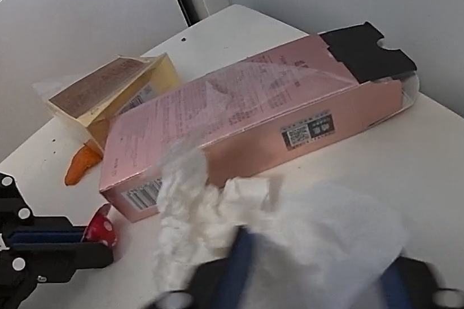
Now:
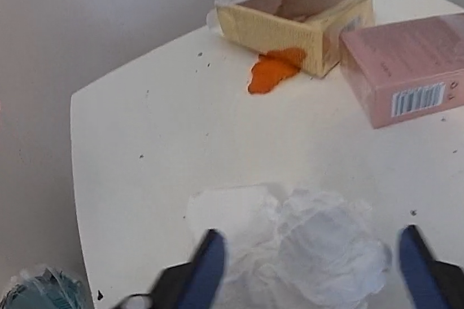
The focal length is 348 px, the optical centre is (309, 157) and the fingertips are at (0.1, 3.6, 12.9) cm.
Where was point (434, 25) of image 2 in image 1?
[199, 87]
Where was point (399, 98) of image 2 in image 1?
[131, 195]
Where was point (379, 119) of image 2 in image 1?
[129, 214]
